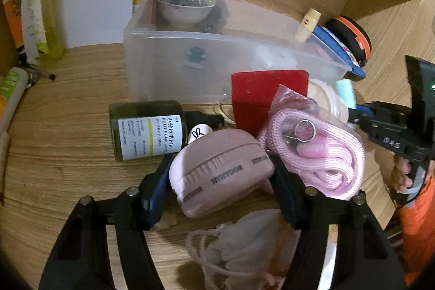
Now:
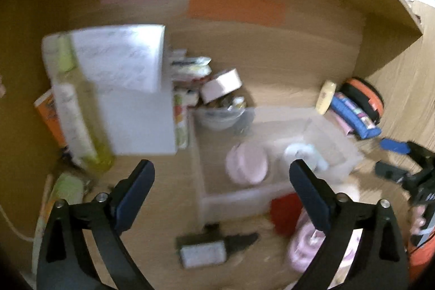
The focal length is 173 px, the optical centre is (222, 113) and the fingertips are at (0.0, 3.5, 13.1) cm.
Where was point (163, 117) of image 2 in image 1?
out of view
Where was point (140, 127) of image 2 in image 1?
[96, 9]
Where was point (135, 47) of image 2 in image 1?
out of view
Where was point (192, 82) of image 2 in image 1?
out of view
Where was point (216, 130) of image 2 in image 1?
[180, 26]
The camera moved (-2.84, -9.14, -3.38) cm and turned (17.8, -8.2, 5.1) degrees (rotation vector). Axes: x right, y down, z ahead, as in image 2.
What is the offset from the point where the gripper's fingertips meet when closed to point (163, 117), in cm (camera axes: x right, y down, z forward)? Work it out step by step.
In image 1: out of view, so can't triangulate
Depth ~ 25.0 cm
Right of the camera ~ -8.9 cm
Down from the camera ~ 0.7 cm
From the fingertips = (right, down, depth) - fingertips = (-8.9, 0.7, 25.0) - (0.0, 3.5, 13.1) = (-8.9, -2.8, 11.9) cm
Between the fingers? no
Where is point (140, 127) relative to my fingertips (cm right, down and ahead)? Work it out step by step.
In image 1: (96, 9)
Lens distortion: too large to triangulate
Depth ~ 25.0 cm
Right of the camera ~ -12.9 cm
Down from the camera ~ 2.3 cm
From the fingertips = (right, down, depth) - fingertips = (-12.9, 2.3, 25.0) - (0.0, 3.5, 13.1) = (-12.9, -1.2, 11.9) cm
Between the fingers? no
